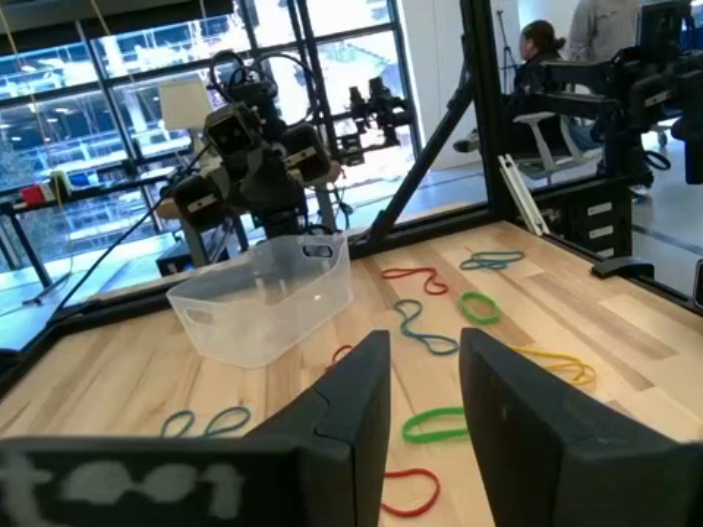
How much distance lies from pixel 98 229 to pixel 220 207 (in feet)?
12.21

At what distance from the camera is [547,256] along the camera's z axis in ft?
1.99

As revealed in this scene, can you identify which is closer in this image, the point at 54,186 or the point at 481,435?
the point at 481,435

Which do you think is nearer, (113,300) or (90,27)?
(113,300)

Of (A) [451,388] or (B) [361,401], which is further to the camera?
(A) [451,388]

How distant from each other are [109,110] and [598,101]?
3.72 meters

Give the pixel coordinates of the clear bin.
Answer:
[265,300]

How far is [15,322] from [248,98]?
351.8 centimetres

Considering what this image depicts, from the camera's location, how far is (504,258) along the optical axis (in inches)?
24.95

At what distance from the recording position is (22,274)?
3916mm

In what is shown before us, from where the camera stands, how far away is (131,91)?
3.60m

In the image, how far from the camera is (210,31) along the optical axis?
3561 millimetres

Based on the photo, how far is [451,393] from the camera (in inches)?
15.49

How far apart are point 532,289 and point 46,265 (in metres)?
4.24

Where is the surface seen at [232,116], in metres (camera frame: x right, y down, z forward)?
(-0.136, -0.170, 0.559)

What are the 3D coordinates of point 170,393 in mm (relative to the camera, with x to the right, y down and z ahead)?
(-188, 136, 507)

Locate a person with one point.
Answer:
(547, 43)

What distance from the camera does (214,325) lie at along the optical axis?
1.718 feet

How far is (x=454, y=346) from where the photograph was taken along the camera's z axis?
46.1 cm
